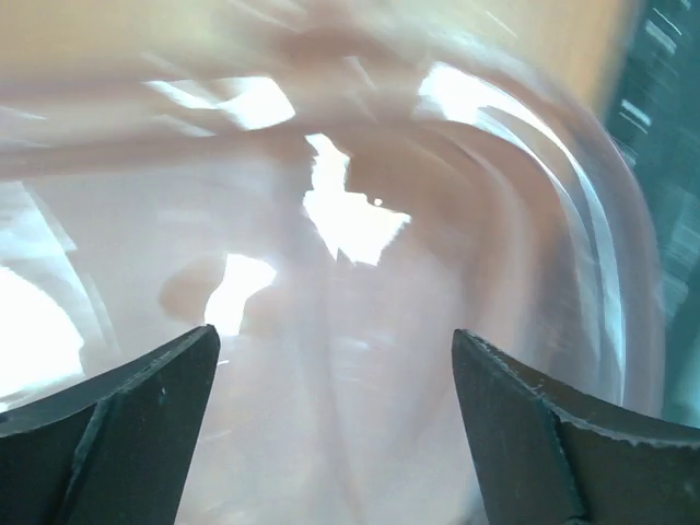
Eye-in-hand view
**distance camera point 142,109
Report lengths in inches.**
Estimated at 9.1 inches.

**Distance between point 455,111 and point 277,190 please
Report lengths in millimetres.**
I'd say 114 millimetres.

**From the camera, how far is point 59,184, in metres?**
0.237 metres.

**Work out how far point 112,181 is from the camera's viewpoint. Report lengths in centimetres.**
Close to 23.9 centimetres.

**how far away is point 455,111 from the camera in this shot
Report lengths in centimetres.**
24.8 centimetres.

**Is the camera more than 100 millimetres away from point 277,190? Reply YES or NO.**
YES

